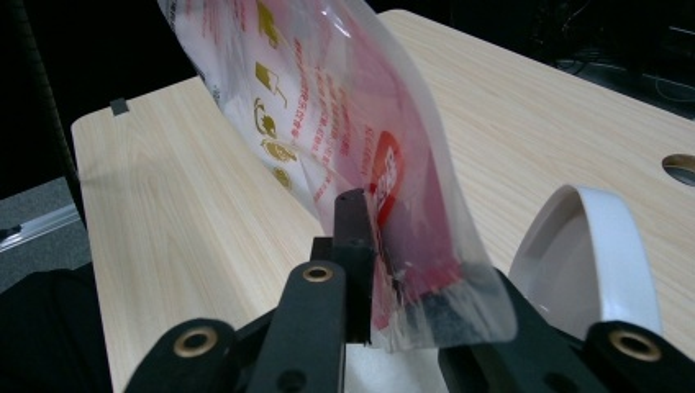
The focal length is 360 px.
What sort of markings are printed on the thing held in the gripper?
It has red printed text and a column of small gold-coloured pictures.

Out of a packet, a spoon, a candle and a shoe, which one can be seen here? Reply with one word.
Packet

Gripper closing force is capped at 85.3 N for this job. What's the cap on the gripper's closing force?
85.3 N

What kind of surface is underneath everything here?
A light wood-grain tabletop

depth from camera for the pouch near (361, 148)
Use m.
0.116

The point at (467, 56) is how far from the camera? Use m.
0.531

